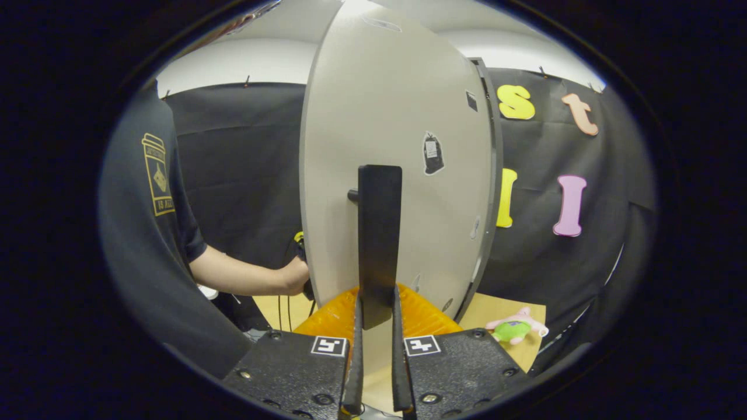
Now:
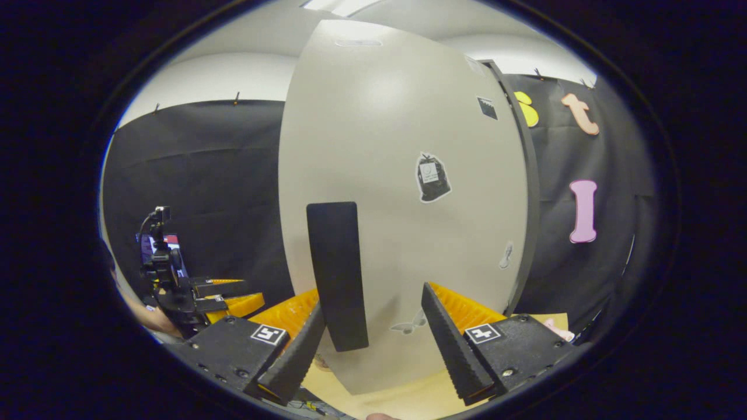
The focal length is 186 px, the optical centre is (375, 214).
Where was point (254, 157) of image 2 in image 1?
[262, 134]
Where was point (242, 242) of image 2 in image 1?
[248, 211]
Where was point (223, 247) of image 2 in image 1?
[230, 216]
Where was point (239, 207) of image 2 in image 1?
[247, 180]
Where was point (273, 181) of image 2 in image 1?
[279, 156]
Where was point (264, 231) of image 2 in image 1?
[268, 200]
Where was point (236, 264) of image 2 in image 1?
[241, 231]
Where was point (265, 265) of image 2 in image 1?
[268, 231]
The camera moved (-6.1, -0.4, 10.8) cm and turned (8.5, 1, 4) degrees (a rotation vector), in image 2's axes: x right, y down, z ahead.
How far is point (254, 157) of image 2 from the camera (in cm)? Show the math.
Same point in image 1: (262, 134)
Lens distortion: too large to triangulate
Estimated depth ≈ 88.7 cm
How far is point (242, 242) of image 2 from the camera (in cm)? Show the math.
Same point in image 1: (248, 211)
Lens distortion: too large to triangulate
Estimated depth ≈ 87.9 cm
